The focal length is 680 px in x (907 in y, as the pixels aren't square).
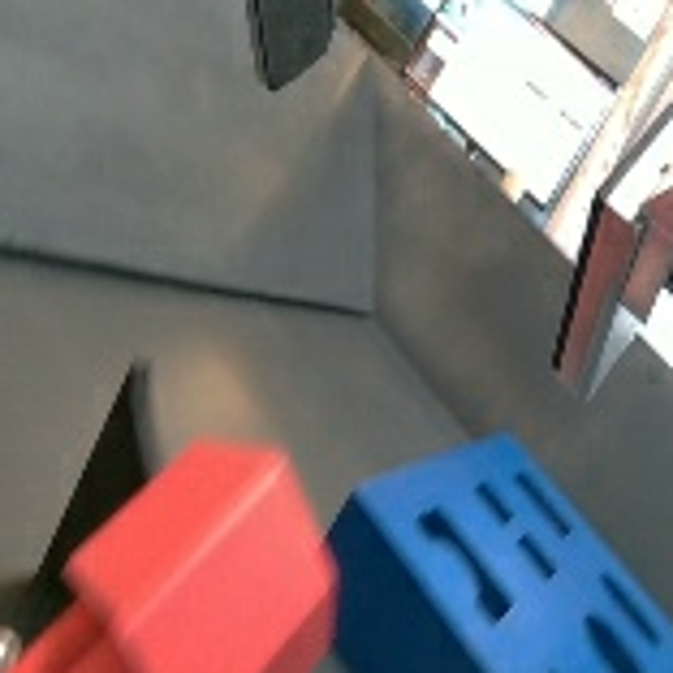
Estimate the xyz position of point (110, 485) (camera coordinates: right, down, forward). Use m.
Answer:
(-0.069, 0.034, 0.213)

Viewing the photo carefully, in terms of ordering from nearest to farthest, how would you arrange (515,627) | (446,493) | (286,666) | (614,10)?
(286,666) → (515,627) → (446,493) → (614,10)

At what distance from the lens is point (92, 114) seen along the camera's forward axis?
393 millimetres

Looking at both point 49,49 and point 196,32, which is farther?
point 196,32

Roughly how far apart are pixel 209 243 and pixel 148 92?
0.082 m

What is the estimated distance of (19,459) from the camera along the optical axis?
269 millimetres

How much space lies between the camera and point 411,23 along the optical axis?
3.960 m

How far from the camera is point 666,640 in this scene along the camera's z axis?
1.342 ft

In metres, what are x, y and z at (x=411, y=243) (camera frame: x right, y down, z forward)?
(0.073, -0.067, 0.642)

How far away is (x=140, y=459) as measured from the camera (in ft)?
0.675

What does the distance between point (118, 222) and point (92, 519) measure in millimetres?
214

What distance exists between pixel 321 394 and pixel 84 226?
6.79 inches

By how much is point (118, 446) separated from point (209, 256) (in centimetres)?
26.2

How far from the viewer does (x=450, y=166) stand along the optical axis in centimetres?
63.6

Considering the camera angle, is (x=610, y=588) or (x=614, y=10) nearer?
(x=610, y=588)

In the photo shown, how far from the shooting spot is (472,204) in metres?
0.621

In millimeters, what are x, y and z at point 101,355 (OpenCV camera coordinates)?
(-116, 7, 344)

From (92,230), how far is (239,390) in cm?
10.6

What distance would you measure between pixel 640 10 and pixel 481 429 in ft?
10.515

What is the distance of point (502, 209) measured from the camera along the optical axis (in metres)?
0.609

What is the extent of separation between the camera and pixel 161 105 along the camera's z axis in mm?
437

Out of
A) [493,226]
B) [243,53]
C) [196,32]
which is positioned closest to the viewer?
[196,32]

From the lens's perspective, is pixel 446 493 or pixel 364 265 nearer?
pixel 446 493
